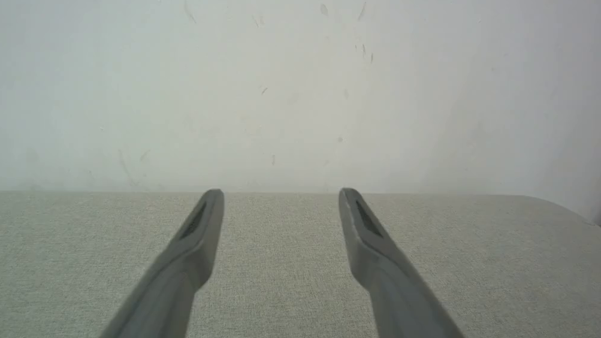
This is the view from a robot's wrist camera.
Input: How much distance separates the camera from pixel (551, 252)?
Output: 39.7 cm
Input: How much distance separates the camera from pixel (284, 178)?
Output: 59.5 cm
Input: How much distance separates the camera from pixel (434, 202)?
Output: 48.0 cm
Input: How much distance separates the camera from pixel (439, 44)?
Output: 53.4 cm
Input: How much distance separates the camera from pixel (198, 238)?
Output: 8.2 cm
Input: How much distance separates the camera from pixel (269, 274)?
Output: 28.0 cm
